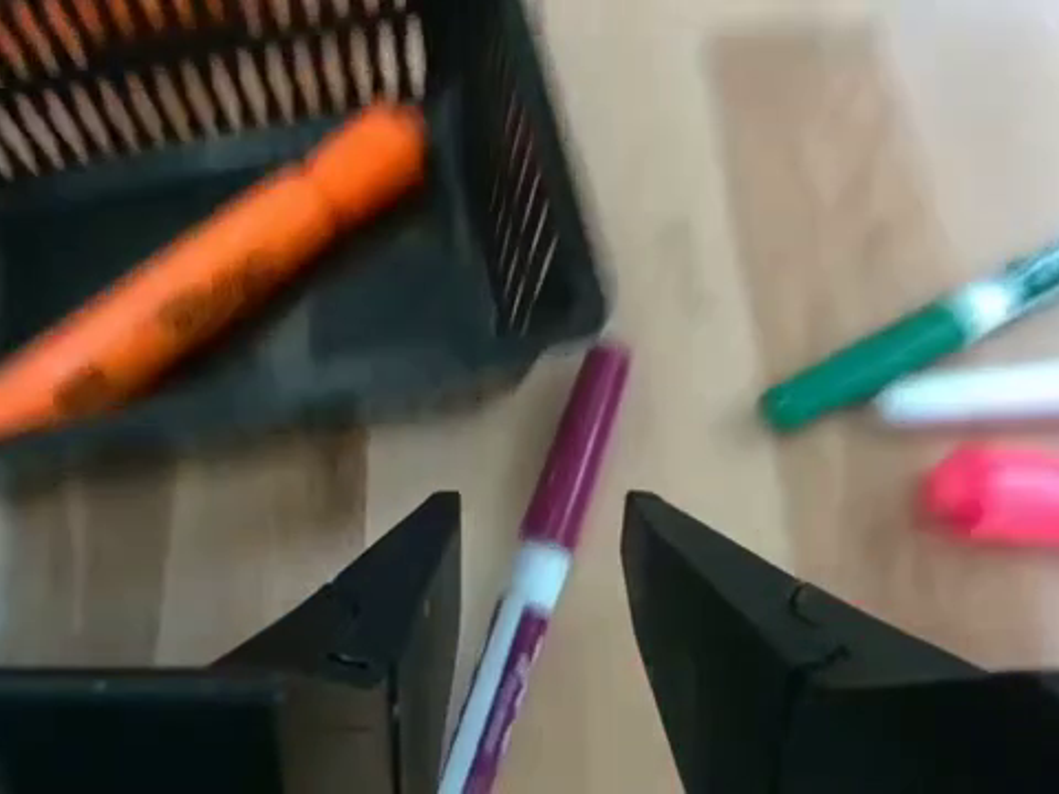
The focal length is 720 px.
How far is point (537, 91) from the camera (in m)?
0.121
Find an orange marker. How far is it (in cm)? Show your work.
Location: (87, 365)
Edge pixels: (166, 248), (222, 327)
Size in pixels = sqrt((222 - 166)**2 + (327 - 248)**2) = 97 px
Physical size ~ 2.1 cm
Distance = focal length * physical size / size in pixels = 720 * 2.1 / 97 = 15.6 cm
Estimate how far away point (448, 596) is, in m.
0.087
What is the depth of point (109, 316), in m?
0.151
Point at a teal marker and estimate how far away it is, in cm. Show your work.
Location: (1046, 274)
Edge pixels: (964, 285), (989, 334)
Size in pixels = sqrt((989 - 964)**2 + (334 - 285)**2) = 55 px
Physical size ~ 1.2 cm
Distance = focal length * physical size / size in pixels = 720 * 1.2 / 55 = 15.7 cm
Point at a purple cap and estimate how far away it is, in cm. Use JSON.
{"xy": [557, 508], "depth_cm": 14.0}
